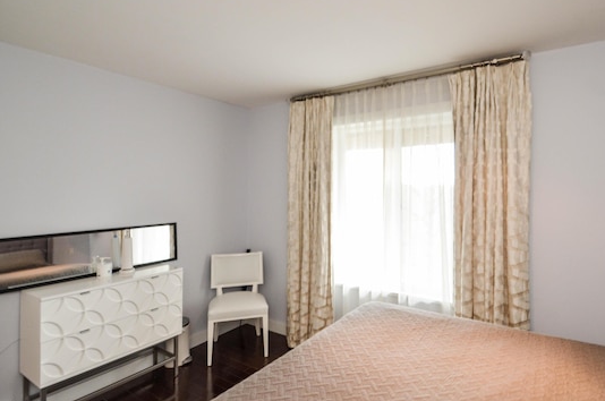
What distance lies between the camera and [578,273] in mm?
2104

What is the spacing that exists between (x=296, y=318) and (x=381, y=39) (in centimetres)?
279

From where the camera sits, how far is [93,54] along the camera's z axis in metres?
2.43

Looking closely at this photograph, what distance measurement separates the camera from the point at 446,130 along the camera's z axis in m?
2.59

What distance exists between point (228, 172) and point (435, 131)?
2335mm

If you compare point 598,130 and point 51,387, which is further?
point 51,387

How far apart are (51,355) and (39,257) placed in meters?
0.68

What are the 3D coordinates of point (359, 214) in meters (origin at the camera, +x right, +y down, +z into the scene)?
(0.58, 0.14, 3.14)

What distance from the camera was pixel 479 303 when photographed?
7.82ft

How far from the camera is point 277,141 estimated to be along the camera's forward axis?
12.3 feet

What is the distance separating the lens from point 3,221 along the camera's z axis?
2.28 metres

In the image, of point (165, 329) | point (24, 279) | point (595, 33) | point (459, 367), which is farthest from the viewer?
point (165, 329)

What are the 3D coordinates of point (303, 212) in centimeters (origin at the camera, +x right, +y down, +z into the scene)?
(2, 12, 343)

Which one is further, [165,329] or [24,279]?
[165,329]

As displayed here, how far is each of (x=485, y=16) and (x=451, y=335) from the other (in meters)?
1.91

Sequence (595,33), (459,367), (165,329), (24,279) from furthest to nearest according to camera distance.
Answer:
(165,329), (24,279), (595,33), (459,367)

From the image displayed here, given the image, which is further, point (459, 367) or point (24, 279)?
point (24, 279)

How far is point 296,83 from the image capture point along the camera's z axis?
302cm

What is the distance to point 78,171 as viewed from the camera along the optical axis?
262cm

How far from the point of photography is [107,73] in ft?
9.05

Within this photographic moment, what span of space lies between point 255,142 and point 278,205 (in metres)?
0.85

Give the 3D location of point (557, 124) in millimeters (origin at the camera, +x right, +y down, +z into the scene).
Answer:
(1847, -553, 2135)

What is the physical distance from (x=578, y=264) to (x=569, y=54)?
1487 mm
